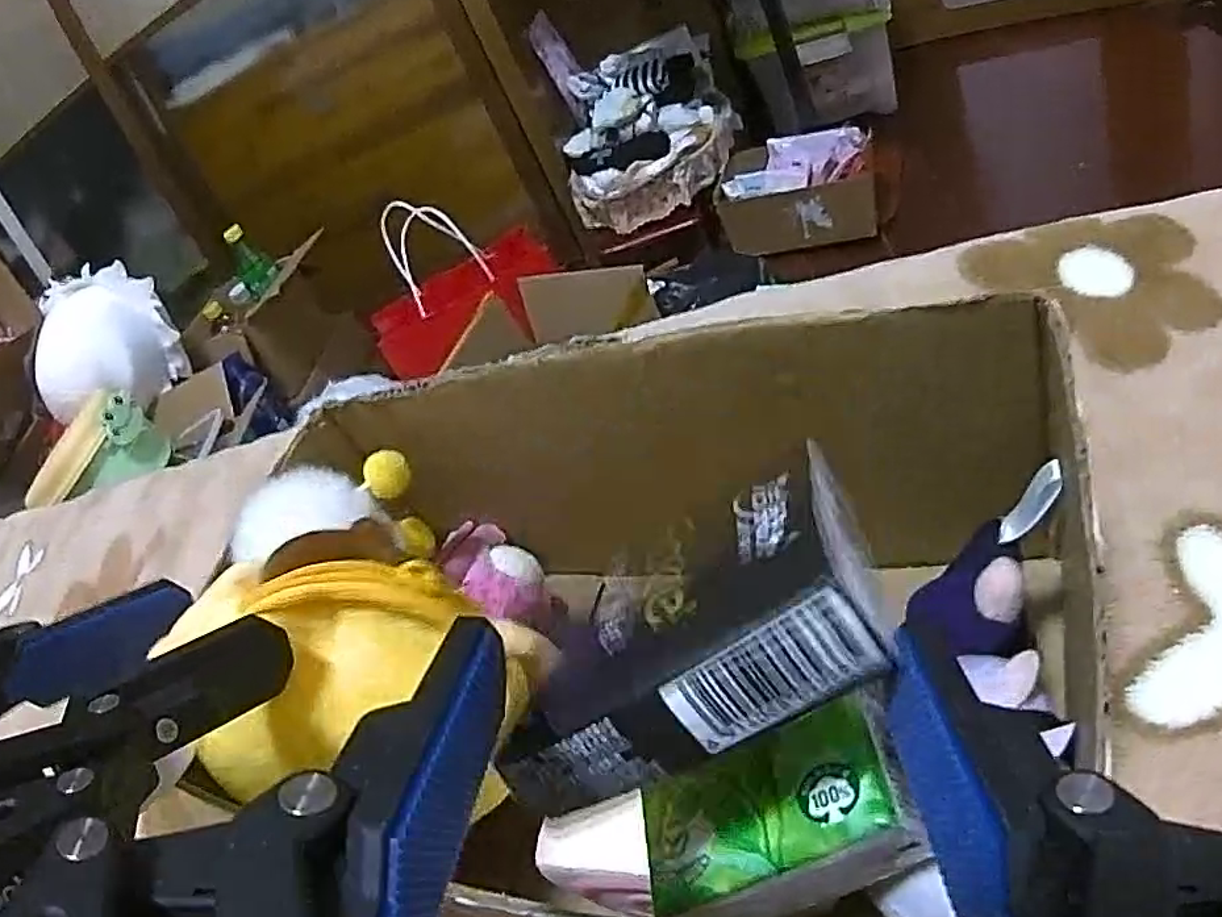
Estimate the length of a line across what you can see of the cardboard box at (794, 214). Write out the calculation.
Real size ≈ 23.2 cm
Opposite edges: (723, 228), (876, 200)
Apparent size = √((876 - 723)² + (228 - 200)²) = 156 px
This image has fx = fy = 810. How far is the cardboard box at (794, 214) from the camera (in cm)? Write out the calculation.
Distance from the camera = focal length × real size / apparent size = 810 × 23.2 / 156 = 120.5 cm
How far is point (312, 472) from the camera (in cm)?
23.2
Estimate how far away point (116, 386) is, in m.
0.88
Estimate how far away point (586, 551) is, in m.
0.30
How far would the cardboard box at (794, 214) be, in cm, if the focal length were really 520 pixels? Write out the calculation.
Distance from the camera = focal length × real size / apparent size = 520 × 23.2 / 156 = 77.3 cm
